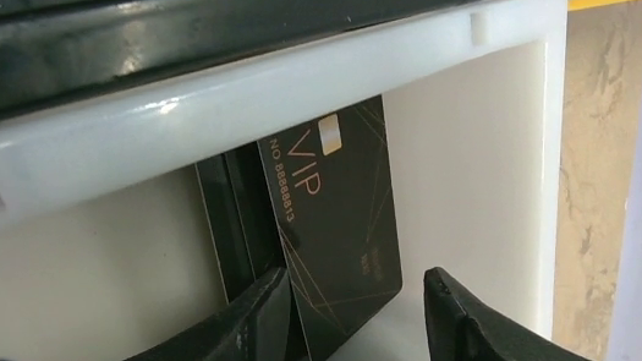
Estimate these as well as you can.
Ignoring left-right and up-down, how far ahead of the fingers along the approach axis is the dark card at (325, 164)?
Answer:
2.5 cm
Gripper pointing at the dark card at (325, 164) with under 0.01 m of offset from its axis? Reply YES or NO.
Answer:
NO
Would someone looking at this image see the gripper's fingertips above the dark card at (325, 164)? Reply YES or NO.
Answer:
NO
